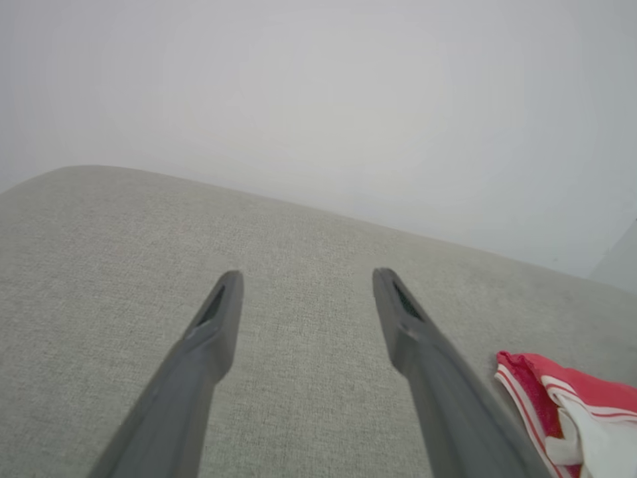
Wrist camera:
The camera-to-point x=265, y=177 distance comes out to 0.595m.
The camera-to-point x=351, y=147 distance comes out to 0.571m.
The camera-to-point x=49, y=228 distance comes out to 0.294m.
